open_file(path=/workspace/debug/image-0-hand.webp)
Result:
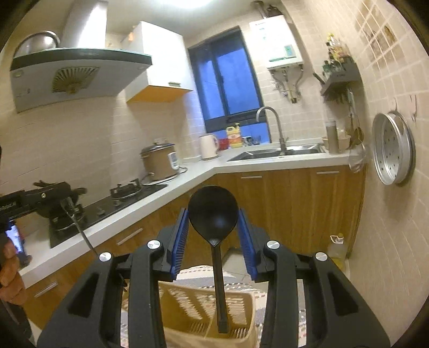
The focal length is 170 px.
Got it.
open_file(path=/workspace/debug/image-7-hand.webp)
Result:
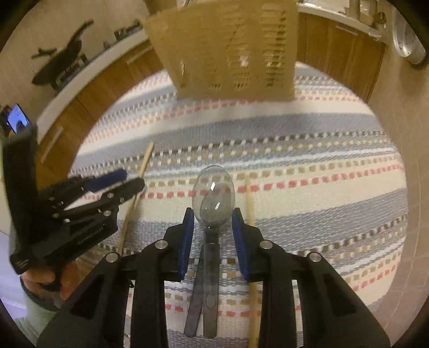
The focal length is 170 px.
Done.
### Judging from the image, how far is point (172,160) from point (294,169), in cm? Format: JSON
{"value_cm": 14.1}

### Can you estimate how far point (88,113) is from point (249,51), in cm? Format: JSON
{"value_cm": 57.4}

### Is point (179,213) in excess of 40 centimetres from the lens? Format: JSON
{"value": false}

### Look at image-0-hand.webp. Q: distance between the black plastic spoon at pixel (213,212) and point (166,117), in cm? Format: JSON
{"value_cm": 164.4}

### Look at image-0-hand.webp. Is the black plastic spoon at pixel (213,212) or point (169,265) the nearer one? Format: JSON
{"value": "point (169,265)"}

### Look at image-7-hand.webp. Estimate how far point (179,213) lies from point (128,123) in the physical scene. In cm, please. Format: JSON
{"value_cm": 20.0}

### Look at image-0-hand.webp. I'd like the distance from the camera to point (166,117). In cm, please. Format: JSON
{"value_cm": 156.6}

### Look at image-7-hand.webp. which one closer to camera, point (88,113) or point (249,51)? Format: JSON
{"value": "point (249,51)"}

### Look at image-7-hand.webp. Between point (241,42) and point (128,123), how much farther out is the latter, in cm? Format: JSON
{"value_cm": 12.3}

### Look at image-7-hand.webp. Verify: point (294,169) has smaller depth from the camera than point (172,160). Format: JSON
{"value": true}

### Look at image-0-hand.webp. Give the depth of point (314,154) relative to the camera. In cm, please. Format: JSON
{"value_cm": 88.0}

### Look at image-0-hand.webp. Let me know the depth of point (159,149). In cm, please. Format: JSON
{"value_cm": 107.8}

